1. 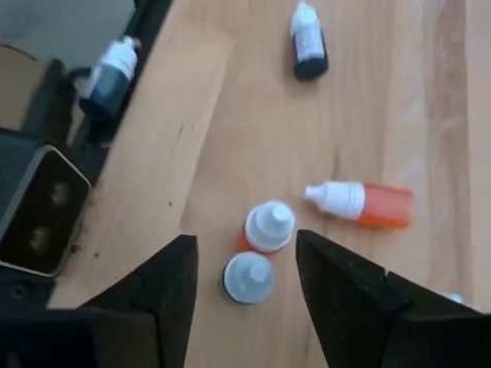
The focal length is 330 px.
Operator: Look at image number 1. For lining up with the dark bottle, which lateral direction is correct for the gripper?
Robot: Left
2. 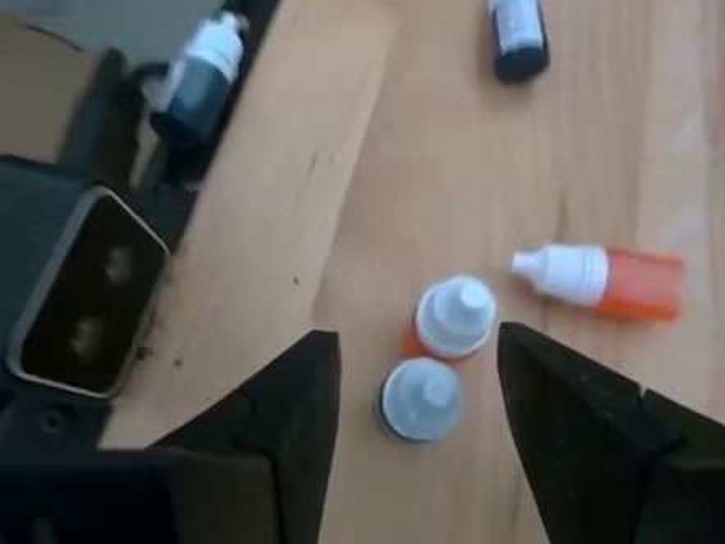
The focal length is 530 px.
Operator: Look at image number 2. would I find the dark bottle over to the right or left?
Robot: Left
